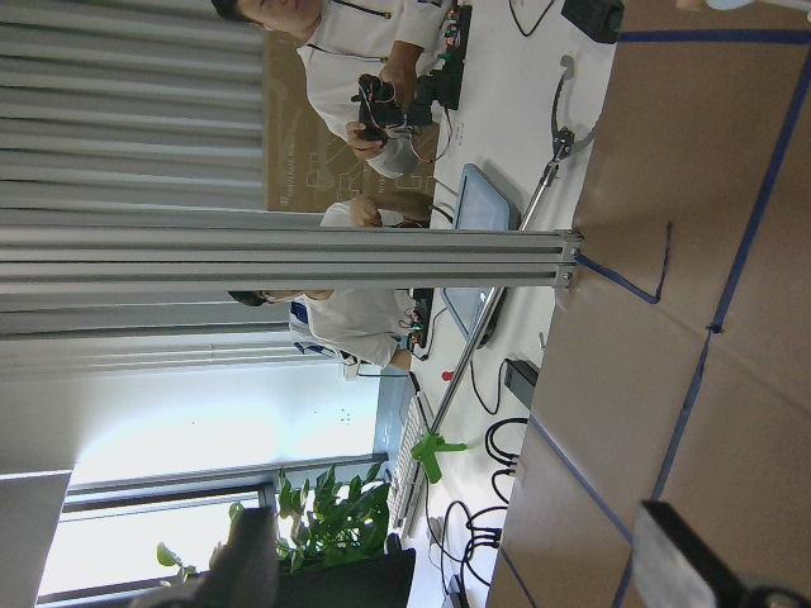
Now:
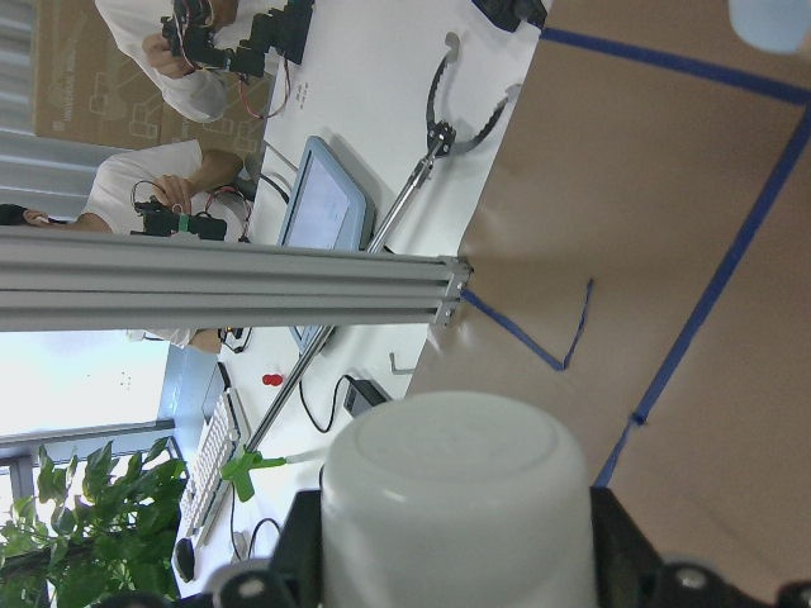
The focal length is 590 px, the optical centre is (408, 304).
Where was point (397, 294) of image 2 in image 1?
[518, 260]
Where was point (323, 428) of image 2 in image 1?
[493, 411]
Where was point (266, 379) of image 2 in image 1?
[445, 376]
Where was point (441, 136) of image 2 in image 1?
[563, 140]
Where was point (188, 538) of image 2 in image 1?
[395, 532]
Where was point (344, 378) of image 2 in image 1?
[504, 361]
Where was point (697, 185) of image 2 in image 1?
[737, 127]
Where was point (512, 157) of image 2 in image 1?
[605, 140]
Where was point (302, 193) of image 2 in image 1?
[462, 212]
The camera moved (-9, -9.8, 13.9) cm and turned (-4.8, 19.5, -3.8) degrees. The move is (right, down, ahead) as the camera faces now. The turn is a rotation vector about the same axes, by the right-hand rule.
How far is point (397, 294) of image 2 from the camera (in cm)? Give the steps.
Same point in image 1: (518, 260)
Lens distortion: small
With the camera's turn undone = (518, 260) rotated by (4.8, -19.5, 3.8) degrees = (320, 211)
Parallax in y = 211 - 294 = -83 px
Pixels from centre = 211 - 304 = -93 px
Depth = (focal length · move down - pixels from centre · move ahead) / parallax = (590 · (-9.8) - (-93) · 13.9) / (-83) = (-5782 - (-1292.7)) / (-83) = -4489.3 / (-83) = 54.1 cm
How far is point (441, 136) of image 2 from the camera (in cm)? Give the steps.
Same point in image 1: (563, 140)
Lens distortion: small
With the camera's turn undone = (563, 140) rotated by (4.8, -19.5, 3.8) degrees = (372, 95)
Parallax in x = 372 - 441 = -69 px
Pixels from centre = 372 - 408 = -36 px
Depth = (focal length · move right - pixels from centre · move ahead) / parallax = (590 · (-9) - (-36) · 13.9) / (-69) = (-5310 - (-500.4)) / (-69) = -4809.6 / (-69) = 69.7 cm
